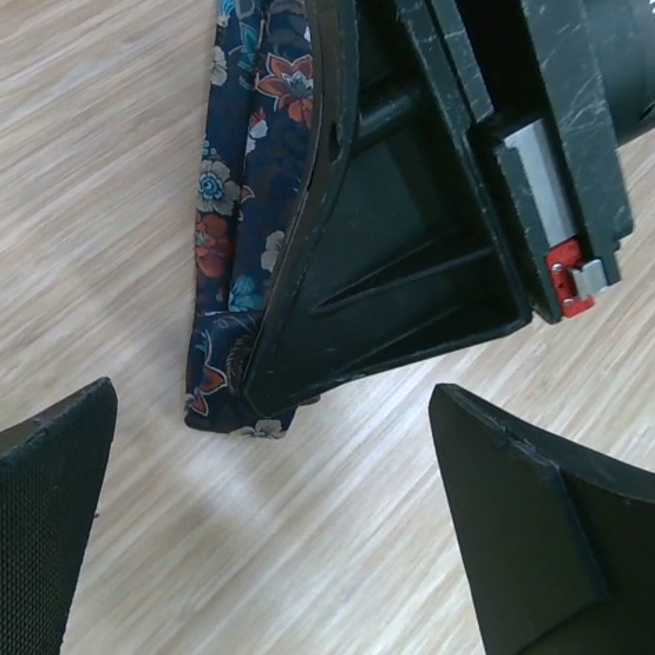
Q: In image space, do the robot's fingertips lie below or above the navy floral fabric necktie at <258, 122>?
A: below
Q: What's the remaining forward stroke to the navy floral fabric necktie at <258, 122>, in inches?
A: 5.0 in
